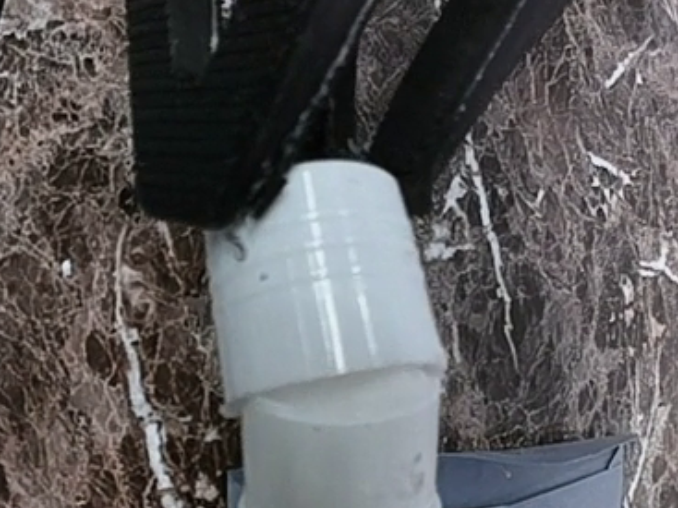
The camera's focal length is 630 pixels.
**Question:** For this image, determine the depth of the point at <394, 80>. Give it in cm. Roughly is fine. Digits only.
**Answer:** 28

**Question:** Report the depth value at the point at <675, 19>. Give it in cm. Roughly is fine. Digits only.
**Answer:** 41

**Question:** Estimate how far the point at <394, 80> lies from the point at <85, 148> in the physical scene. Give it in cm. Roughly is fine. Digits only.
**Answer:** 14

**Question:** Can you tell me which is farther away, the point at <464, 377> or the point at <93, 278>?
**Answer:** point at <464, 377>

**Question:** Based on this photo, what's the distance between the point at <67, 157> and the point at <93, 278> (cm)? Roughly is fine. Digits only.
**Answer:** 4

